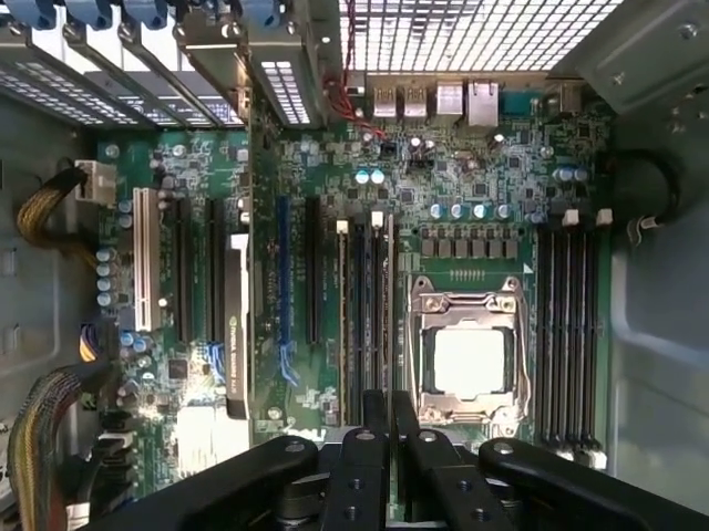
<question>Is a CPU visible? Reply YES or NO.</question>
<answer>YES</answer>
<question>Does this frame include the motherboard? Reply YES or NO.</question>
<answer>YES</answer>
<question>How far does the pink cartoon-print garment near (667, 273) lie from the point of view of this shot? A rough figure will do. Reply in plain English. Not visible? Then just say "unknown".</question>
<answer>unknown</answer>
